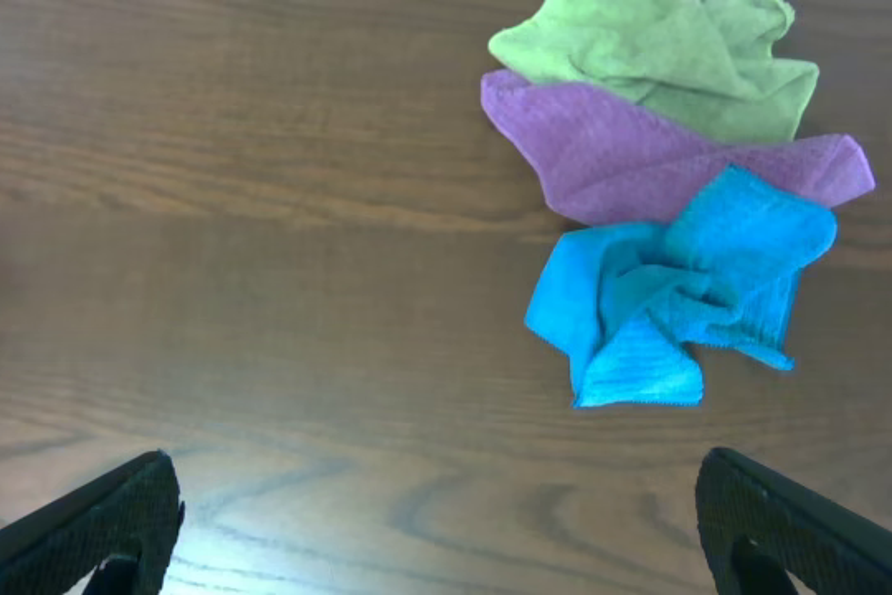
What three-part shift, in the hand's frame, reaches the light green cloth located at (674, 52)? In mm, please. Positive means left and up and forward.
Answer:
-182, 71, 370
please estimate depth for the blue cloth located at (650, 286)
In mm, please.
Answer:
339
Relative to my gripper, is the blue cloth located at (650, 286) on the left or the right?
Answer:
right
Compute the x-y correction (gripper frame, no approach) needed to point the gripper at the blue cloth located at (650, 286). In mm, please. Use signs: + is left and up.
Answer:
-138, -65
